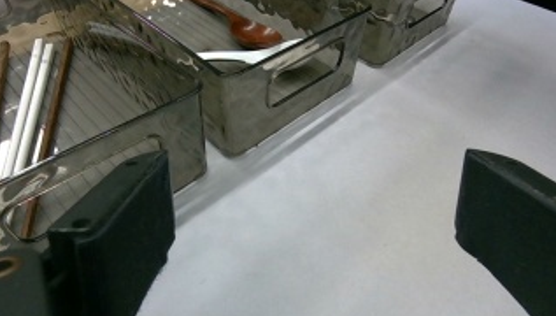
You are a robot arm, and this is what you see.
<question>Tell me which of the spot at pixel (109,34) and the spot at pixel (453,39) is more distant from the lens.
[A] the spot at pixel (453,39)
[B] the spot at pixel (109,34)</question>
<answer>A</answer>
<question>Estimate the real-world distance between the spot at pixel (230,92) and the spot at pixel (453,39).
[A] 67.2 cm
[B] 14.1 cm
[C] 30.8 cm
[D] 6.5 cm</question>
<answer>C</answer>
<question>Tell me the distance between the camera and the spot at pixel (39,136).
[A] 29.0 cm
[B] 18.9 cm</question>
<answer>A</answer>
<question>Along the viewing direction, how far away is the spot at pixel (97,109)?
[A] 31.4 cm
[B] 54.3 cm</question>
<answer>A</answer>
